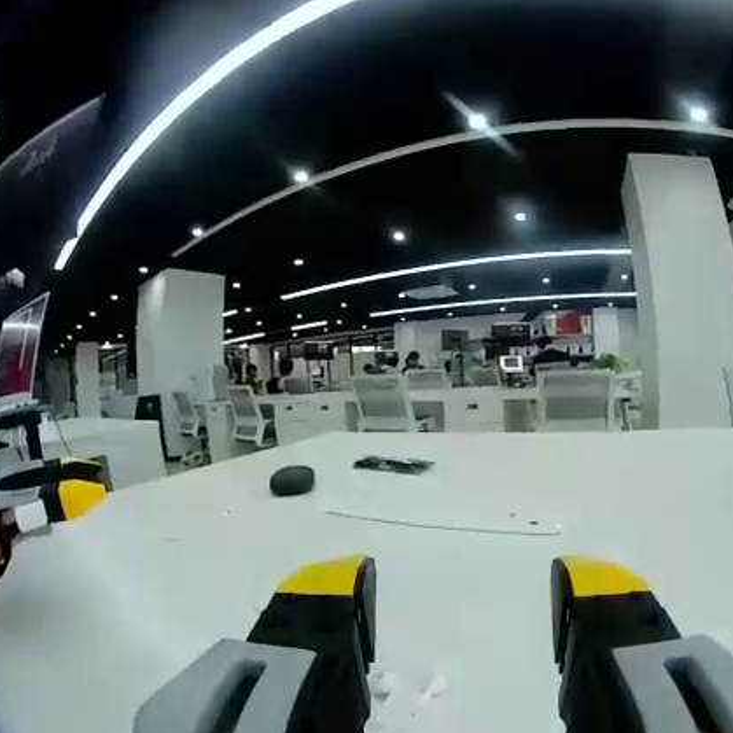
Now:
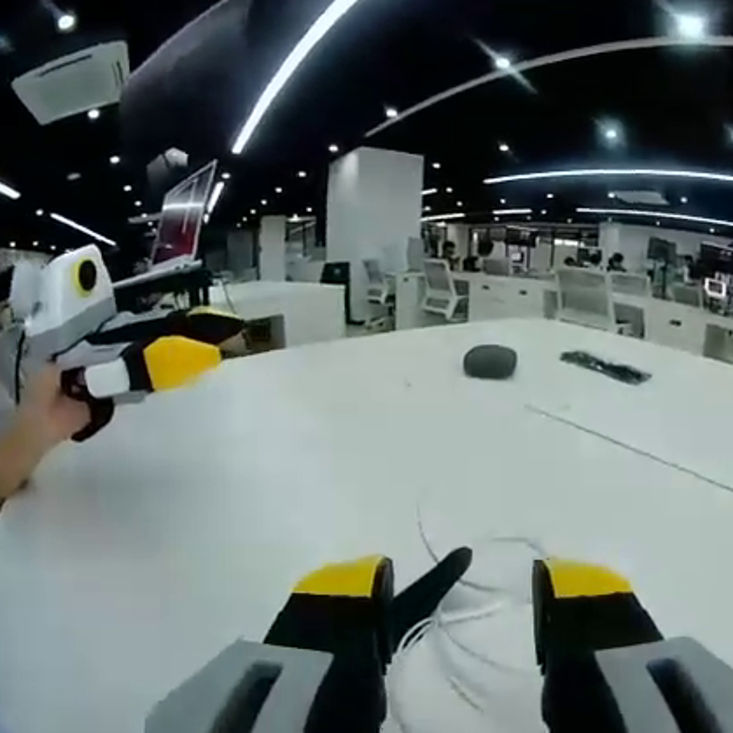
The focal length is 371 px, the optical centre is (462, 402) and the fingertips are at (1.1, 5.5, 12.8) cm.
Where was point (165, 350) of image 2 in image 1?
[71, 490]
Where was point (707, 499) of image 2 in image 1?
[482, 547]
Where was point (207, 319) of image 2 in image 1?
[74, 466]
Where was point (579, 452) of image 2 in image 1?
[372, 539]
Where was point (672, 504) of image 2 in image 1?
[448, 555]
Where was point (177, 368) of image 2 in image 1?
[80, 503]
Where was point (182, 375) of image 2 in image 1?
[84, 508]
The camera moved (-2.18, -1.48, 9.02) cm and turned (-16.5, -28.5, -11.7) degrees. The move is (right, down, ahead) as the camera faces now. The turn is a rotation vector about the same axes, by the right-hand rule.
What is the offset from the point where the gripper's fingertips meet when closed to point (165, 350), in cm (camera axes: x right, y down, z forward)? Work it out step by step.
Match in image 1: (71, 490)
Lens distortion: too large to triangulate
Depth: about 17.3 cm
Right of the camera: about -18.4 cm
Down from the camera: about -3.2 cm
From the fingertips = (right, down, depth) - fingertips = (-18.4, -3.2, 17.3) - (1.1, 5.5, 12.8) = (-19.5, -8.7, 4.5) cm
If I closed now, would that point be between the fingertips? no
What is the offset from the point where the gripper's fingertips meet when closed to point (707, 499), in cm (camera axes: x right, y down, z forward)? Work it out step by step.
Match in image 1: (482, 547)
Lens distortion: too large to triangulate
Depth: about 23.8 cm
Right of the camera: about 19.2 cm
Down from the camera: about 7.6 cm
From the fingertips = (right, down, depth) - fingertips = (19.2, 7.6, 23.8) - (1.1, 5.5, 12.8) = (18.1, 2.1, 11.0) cm
If I closed now, would that point be between the fingertips? no
